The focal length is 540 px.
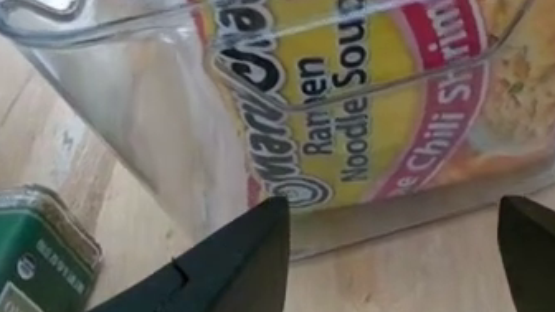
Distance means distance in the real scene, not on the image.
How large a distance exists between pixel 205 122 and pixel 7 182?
153 mm

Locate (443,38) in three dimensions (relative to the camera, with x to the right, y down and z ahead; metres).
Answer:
(0.038, -0.027, 0.118)

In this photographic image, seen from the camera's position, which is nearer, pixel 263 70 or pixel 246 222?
pixel 246 222

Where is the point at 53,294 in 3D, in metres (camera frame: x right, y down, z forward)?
(-0.069, 0.043, 0.179)

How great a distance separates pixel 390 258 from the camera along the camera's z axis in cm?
17.8

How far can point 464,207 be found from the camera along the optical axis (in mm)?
182

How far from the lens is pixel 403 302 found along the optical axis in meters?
0.165

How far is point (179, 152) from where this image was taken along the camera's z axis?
0.159m

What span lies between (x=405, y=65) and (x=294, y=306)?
91 mm

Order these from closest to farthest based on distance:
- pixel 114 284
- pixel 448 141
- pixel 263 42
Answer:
pixel 263 42, pixel 448 141, pixel 114 284

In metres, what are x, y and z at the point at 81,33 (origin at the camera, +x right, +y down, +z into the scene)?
(-0.042, -0.027, 0.120)

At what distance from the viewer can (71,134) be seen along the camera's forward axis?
0.273m

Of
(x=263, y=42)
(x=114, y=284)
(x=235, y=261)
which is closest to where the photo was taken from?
(x=235, y=261)

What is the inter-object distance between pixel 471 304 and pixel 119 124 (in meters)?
0.114

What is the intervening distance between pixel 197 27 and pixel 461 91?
68mm

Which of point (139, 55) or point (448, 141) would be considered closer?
point (139, 55)

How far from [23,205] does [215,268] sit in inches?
4.98

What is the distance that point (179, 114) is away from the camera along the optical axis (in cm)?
14.5

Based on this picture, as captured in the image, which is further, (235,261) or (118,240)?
(118,240)

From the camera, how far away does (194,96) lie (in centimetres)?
13.8

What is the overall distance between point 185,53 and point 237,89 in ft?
0.048

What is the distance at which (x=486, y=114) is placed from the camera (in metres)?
0.144

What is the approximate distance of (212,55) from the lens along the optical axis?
123mm
